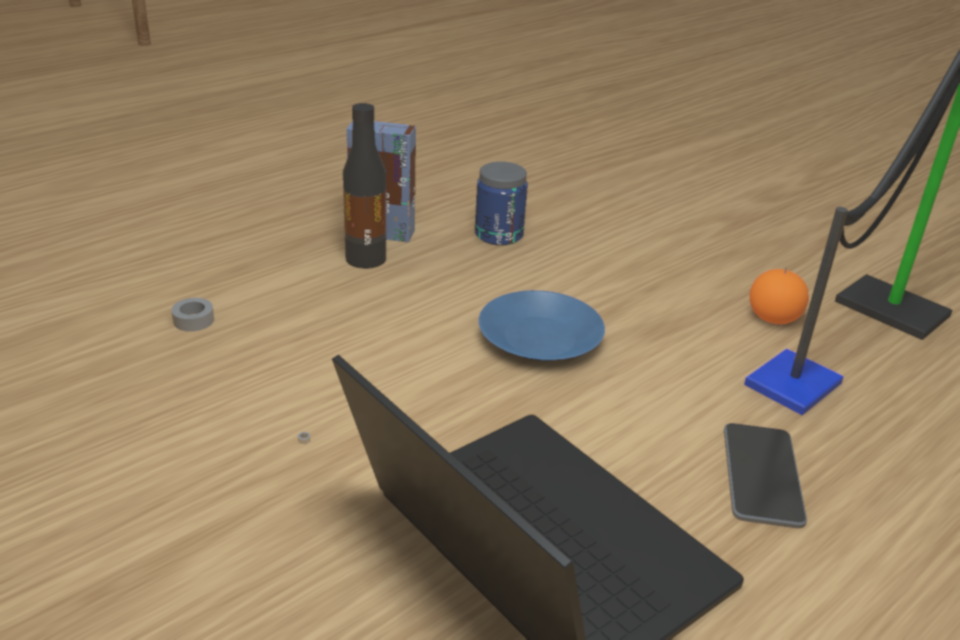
Report the depth value at the spot at pixel 484,439. Estimated at 1052 mm.
What's the depth of the spot at pixel 558,349 in this frame? Somewhere near 1221 mm.
Along the viewing direction, how far away is the spot at pixel 534,28? It's about 2444 mm away.
The laptop at pixel 563,501 — depth? 976 mm from the camera.
Distance between the bottle at pixel 364,194 and the jar at pixel 501,203 please My estimate is 213 mm.
